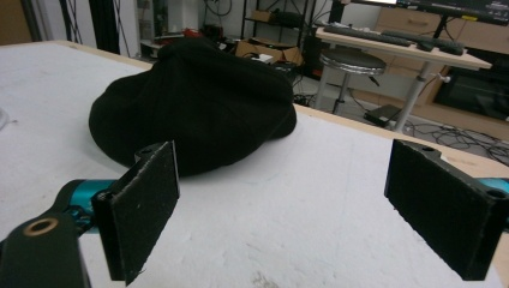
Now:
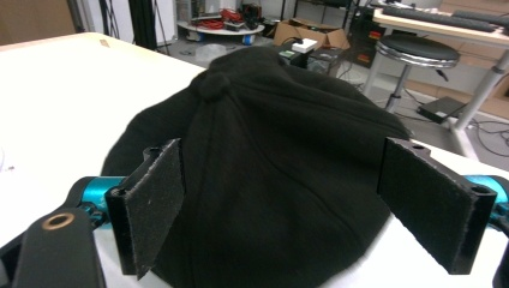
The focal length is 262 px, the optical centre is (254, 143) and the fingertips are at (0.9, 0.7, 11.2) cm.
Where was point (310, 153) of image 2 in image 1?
[225, 90]
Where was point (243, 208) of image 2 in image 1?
[181, 112]
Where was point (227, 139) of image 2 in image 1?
[173, 78]
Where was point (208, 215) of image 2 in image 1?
[160, 113]
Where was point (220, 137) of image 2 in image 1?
[169, 76]
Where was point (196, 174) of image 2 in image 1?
[154, 95]
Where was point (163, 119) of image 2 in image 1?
[131, 80]
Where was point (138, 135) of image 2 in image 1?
[115, 90]
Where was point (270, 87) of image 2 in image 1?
[201, 51]
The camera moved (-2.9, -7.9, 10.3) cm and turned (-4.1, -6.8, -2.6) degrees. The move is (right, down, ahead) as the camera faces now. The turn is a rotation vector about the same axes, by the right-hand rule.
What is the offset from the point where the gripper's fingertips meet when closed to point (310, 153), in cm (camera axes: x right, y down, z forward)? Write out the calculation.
Same point in image 1: (225, 90)
Lens distortion: small
Without the rotation = (225, 90) rotated by (4.1, 6.8, 2.6) degrees = (259, 70)
Disparity in y = 70 - 153 = -83 px
Pixels from centre = 70 - 143 = -73 px
Depth = (focal length * move down - pixels from centre * move ahead) / disparity = (262 * (-7.9) - (-73) * 10.3) / (-83) = (-2069.8 - (-751.9)) / (-83) = -1317.9 / (-83) = 15.9 cm
Right of the camera = (x - centre x) * depth / focal length = (310 - 254) * 15.9 / 262 = 3.4 cm
Down from the camera = (y - centre y) * depth / focal length = (153 - 143) * 15.9 / 262 = 0.6 cm
From the fingertips = (right, down, depth) - fingertips = (3.4, 0.6, 15.9) - (0.9, 0.7, 11.2) = (2.5, -0.1, 4.7) cm
Would closing now pinch that exact spot? no
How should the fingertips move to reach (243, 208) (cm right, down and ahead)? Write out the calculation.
Same point in image 1: (181, 112)
Lens distortion: small
Without the rotation = (181, 112) rotated by (4.1, 6.8, 2.6) degrees = (215, 91)
Disparity in y = 91 - 208 = -117 px
Pixels from centre = 91 - 143 = -52 px
Depth = (focal length * move down - pixels from centre * move ahead) / disparity = (262 * (-7.9) - (-52) * 10.3) / (-117) = (-2069.8 - (-535.6)) / (-117) = -1534.2 / (-117) = 13.1 cm
Right of the camera = (x - centre x) * depth / focal length = (243 - 254) * 13.1 / 262 = -0.5 cm
Down from the camera = (y - centre y) * depth / focal length = (208 - 143) * 13.1 / 262 = 3.2 cm
From the fingertips = (right, down, depth) - fingertips = (-0.5, 3.2, 13.1) - (0.9, 0.7, 11.2) = (-1.4, 2.5, 1.9) cm
Would closing now pinch that exact spot? no
